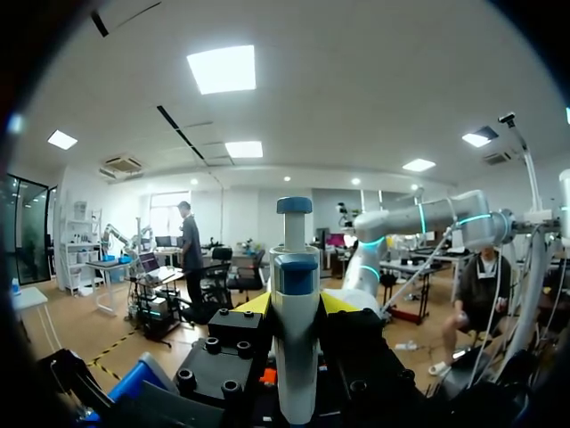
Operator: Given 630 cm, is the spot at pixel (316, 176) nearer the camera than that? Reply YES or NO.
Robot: YES
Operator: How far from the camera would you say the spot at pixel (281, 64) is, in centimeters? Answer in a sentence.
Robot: The spot at pixel (281, 64) lies at roughly 123.5 cm from the camera.
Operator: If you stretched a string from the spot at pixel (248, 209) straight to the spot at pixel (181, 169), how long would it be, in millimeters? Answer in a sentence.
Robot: Measured point to point, the spot at pixel (248, 209) and the spot at pixel (181, 169) are 2166 mm apart.
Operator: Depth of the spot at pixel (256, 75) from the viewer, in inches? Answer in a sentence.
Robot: From where the picture was taken, the spot at pixel (256, 75) is about 53.3 in away.
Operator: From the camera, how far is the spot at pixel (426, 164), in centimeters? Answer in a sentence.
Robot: The spot at pixel (426, 164) has a depth from the camera of 344.0 cm.
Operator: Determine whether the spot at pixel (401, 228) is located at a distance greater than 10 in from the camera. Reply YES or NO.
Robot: YES
